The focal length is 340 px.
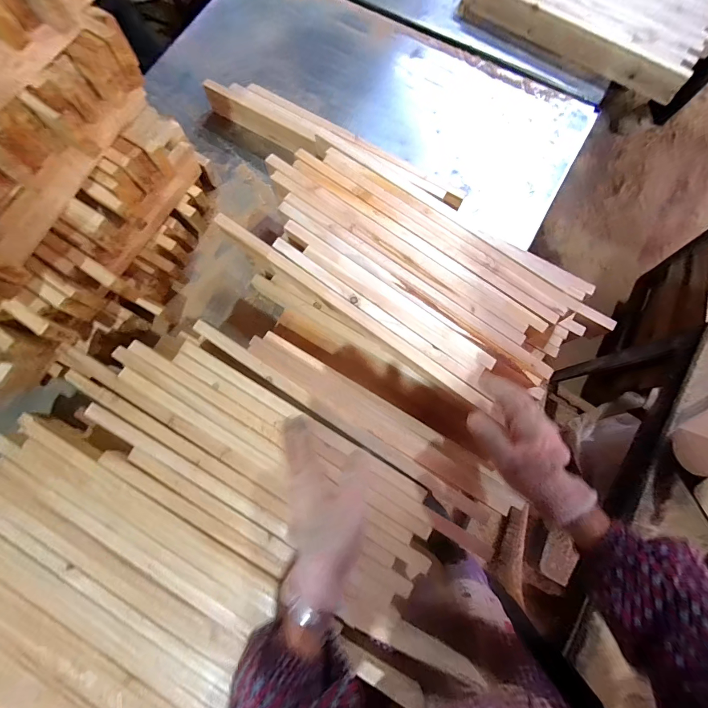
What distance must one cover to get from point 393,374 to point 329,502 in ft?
0.979

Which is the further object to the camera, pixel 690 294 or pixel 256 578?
pixel 690 294

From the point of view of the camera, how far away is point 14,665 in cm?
40.7

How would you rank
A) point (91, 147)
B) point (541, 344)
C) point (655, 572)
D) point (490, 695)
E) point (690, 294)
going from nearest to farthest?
point (655, 572)
point (490, 695)
point (91, 147)
point (541, 344)
point (690, 294)

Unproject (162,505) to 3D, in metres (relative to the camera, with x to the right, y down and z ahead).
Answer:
(-0.257, 0.203, 0.453)

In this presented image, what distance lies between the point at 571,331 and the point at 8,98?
0.804m

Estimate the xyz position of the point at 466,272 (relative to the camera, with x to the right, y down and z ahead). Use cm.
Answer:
(17.4, -12.7, 52.4)

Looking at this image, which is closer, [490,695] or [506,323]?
[490,695]

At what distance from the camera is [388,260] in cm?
52.8

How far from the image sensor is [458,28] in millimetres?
745

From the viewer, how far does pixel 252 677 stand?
0.264 m

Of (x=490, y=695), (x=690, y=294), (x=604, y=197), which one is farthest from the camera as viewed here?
(x=604, y=197)

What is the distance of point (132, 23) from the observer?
955 mm

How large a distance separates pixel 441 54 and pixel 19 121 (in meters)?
0.774

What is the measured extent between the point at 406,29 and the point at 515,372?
79.5 cm

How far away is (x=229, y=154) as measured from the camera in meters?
0.700

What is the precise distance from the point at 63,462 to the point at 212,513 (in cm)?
21.6

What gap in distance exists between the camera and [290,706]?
25.9 centimetres

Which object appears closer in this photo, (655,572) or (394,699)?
(655,572)

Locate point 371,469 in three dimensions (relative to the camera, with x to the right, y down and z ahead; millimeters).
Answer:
(23, 159, 463)

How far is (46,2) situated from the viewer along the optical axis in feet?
0.985

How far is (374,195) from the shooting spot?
553 mm

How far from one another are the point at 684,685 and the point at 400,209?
603 mm
